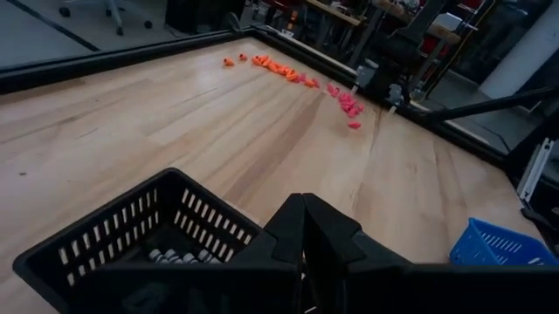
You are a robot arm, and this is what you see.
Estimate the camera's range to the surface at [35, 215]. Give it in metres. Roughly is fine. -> 0.21
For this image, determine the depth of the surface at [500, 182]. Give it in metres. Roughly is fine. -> 0.61
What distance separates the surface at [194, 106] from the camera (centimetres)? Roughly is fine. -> 40
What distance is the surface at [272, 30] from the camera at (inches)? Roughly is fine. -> 31
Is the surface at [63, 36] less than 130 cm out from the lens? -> No.
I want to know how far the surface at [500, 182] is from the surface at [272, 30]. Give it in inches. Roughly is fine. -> 26
